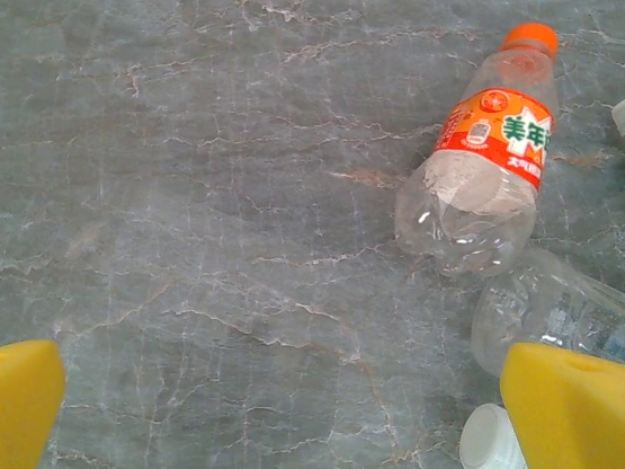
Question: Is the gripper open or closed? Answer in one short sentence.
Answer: The gripper is open.

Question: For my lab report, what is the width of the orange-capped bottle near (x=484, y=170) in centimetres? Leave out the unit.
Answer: 5.5

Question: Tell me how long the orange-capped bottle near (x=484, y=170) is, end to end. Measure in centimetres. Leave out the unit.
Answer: 11.0

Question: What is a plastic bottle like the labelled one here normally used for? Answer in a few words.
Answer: Holding a drink

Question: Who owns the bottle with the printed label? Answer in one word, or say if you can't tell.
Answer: Unknown

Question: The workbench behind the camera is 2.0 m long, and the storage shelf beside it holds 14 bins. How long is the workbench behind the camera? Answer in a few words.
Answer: 2.0 m

